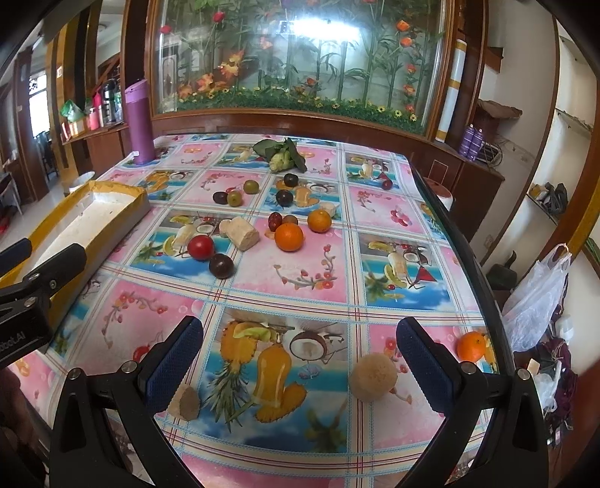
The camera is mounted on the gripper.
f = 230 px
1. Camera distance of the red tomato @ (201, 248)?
It's 24 cm away.
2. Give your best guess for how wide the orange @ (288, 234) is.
Something like 3 cm.
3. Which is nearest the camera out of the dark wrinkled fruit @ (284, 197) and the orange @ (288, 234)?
The orange is closest.
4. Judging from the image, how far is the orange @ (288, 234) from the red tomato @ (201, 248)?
Just about 10 cm.
